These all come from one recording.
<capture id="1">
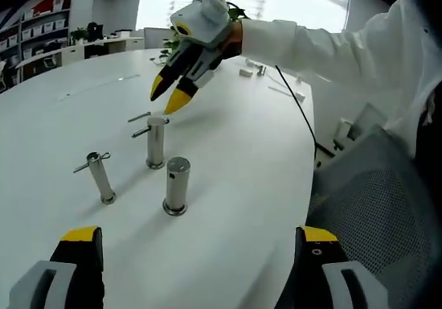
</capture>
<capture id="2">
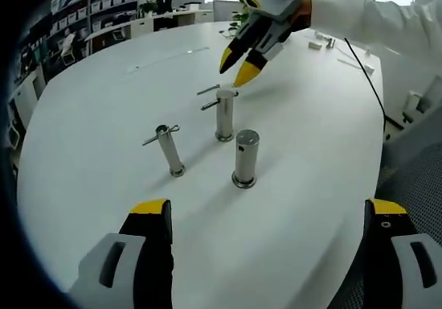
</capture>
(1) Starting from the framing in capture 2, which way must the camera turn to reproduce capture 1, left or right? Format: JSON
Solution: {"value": "right"}
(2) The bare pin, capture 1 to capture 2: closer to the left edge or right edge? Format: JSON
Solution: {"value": "right edge"}
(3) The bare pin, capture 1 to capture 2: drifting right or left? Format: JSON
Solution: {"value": "right"}
